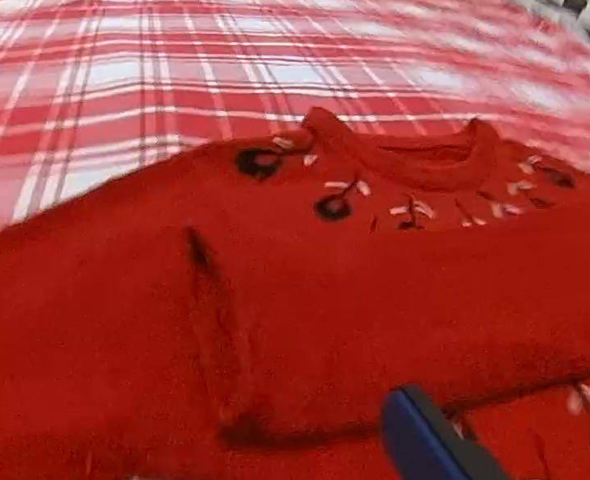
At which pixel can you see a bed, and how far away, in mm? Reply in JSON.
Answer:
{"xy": [151, 73], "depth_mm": 391}

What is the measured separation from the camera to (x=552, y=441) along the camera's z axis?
0.18 metres

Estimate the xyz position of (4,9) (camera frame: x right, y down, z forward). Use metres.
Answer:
(-0.375, -0.322, 0.540)

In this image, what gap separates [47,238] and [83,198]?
0.03 meters

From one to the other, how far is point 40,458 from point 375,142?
0.29 m

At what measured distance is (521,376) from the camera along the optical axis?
0.20 metres

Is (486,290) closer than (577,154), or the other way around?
(486,290)

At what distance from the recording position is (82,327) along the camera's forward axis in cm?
18.5

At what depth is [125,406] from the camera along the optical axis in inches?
6.32

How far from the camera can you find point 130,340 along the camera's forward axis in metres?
0.18

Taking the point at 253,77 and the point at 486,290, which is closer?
the point at 486,290

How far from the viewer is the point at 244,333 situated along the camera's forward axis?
0.20m

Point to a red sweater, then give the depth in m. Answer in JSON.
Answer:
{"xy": [348, 276], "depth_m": 0.241}

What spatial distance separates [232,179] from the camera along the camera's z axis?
0.927 feet

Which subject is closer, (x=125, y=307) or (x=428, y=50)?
(x=125, y=307)

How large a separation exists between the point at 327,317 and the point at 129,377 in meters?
0.09

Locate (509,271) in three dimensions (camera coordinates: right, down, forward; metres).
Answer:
(0.117, 0.016, 0.251)

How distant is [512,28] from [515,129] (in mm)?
577

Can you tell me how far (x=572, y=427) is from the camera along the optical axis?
0.19 m
